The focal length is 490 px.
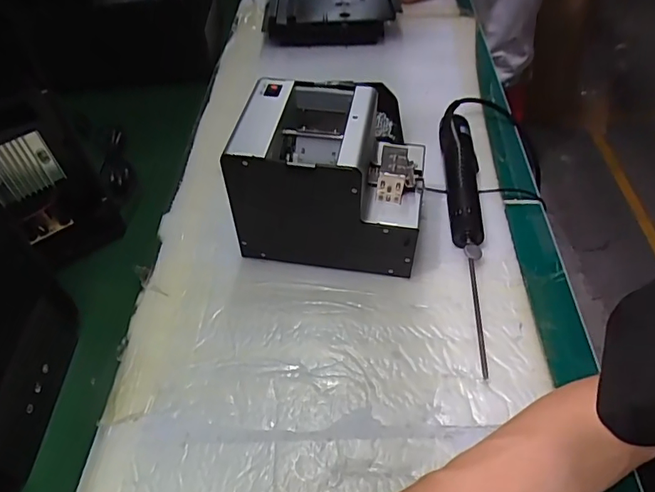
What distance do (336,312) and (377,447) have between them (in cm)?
13.3

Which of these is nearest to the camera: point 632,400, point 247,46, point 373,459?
point 632,400

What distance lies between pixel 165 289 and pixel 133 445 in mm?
155

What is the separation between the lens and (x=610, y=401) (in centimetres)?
34.6

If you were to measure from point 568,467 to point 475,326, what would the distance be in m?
0.152

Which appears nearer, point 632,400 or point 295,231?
point 632,400

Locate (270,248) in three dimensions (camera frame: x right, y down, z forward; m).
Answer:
(-0.059, 0.003, 0.513)

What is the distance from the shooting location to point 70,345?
1.527 feet

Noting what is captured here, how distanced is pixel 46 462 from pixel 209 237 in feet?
0.846

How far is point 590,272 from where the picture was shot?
4.753 ft

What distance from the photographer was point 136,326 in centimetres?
48.2

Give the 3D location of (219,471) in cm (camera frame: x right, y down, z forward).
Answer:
(-8.5, 17.7, 38.9)

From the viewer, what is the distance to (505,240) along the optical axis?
54.1 cm

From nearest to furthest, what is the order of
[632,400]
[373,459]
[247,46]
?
1. [632,400]
2. [373,459]
3. [247,46]

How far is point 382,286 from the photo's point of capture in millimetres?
502

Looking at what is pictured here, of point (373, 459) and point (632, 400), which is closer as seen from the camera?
point (632, 400)

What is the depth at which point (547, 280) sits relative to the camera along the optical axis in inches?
20.14

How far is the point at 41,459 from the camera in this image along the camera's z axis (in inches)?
16.34

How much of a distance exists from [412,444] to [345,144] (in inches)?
10.59

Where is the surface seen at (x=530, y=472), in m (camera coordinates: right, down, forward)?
(0.139, 0.154, 0.337)

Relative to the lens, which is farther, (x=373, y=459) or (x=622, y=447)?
(x=373, y=459)

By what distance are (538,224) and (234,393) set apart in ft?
1.261

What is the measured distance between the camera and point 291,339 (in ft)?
1.527
